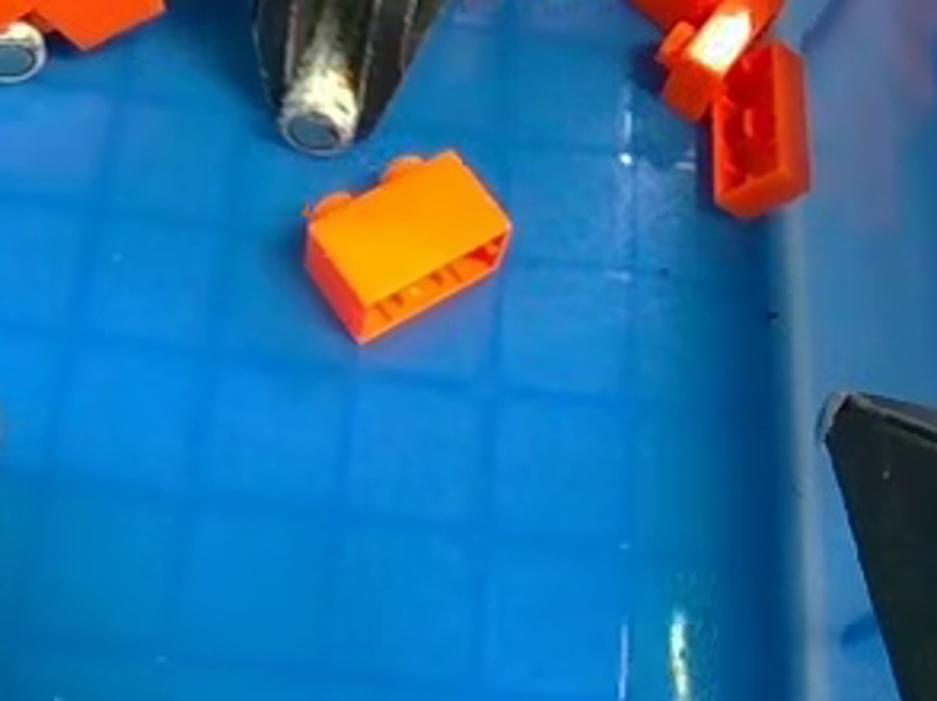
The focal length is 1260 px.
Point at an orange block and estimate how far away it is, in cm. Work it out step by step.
Position in the image: (419, 240)
Edges: (319, 285), (487, 194)
Size in pixels = √((487 − 319)² + (285 − 194)²) = 191 px
Real size ≈ 3.2 cm
Depth = focal length × real size / size in pixels = 1260 × 3.2 / 191 = 21.1 cm
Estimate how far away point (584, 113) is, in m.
0.23
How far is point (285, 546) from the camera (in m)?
0.20
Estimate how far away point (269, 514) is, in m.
0.20
